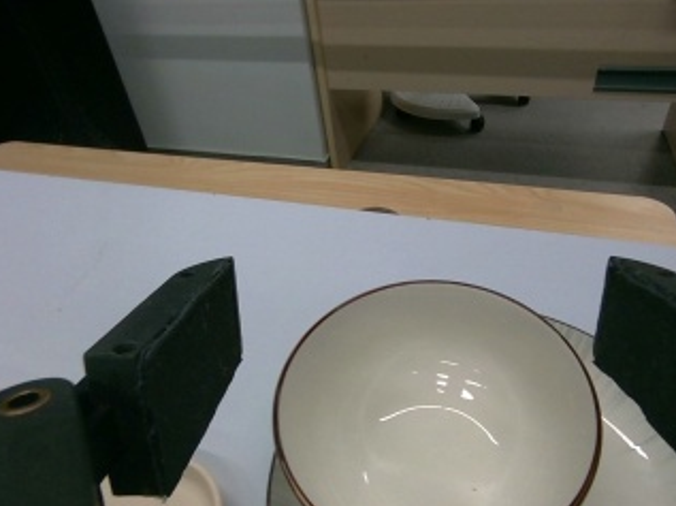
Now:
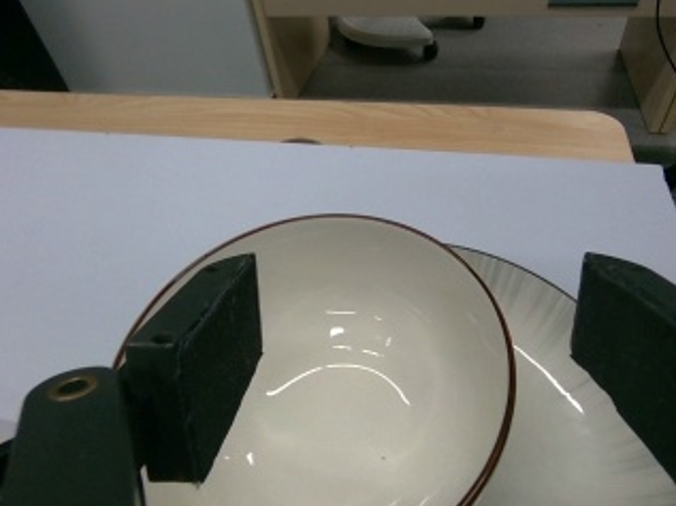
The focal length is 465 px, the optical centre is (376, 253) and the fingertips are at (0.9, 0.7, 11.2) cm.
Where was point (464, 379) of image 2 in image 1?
[550, 423]
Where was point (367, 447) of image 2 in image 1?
[460, 479]
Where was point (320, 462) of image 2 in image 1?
[418, 488]
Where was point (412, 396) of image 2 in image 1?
[499, 438]
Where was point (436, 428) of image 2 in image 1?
[521, 467]
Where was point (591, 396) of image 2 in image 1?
[660, 451]
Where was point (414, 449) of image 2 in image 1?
[502, 484]
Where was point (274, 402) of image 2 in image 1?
[377, 434]
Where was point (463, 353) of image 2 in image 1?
[550, 401]
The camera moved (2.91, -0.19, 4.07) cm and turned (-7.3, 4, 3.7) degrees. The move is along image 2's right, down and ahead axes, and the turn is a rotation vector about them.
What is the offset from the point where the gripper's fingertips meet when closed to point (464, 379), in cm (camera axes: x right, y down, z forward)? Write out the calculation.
Same point in image 1: (550, 423)
Lens distortion: small
Without the rotation = (550, 423) rotated by (7.3, -4, -3.7) degrees = (517, 346)
Parallax in x = 517 - 464 = 53 px
Pixels from centre = 517 - 376 = 141 px
Depth = (focal length * move right - pixels from centre * move ahead) / parallax = (465 * 2.91 - 141 * 4.07) / 53 = (1353.15 - 573.87) / 53 = 779.28 / 53 = 14.7 cm
Right of the camera = (x - centre x) * depth / focal length = (464 - 376) * 14.7 / 465 = 2.8 cm
Down from the camera = (y - centre y) * depth / focal length = (379 - 253) * 14.7 / 465 = 4.0 cm
From the fingertips = (right, down, depth) - fingertips = (2.8, 4.0, 14.7) - (0.9, 0.7, 11.2) = (1.9, 3.3, 3.5) cm
Between the fingers? no
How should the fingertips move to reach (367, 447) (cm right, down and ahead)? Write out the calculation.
Same point in image 1: (460, 479)
Lens distortion: small
Without the rotation = (460, 479) rotated by (7.3, -4, -3.7) degrees = (435, 403)
Parallax in x = 435 - 367 = 68 px
Pixels from centre = 435 - 376 = 59 px
Depth = (focal length * move right - pixels from centre * move ahead) / parallax = (465 * 2.91 - 59 * 4.07) / 68 = (1353.15 - 240.13) / 68 = 1113.02 / 68 = 16.4 cm
Right of the camera = (x - centre x) * depth / focal length = (367 - 376) * 16.4 / 465 = -0.3 cm
Down from the camera = (y - centre y) * depth / focal length = (447 - 253) * 16.4 / 465 = 6.8 cm
From the fingertips = (right, down, depth) - fingertips = (-0.3, 6.8, 16.4) - (0.9, 0.7, 11.2) = (-1.2, 6.1, 5.2) cm
Between the fingers? no
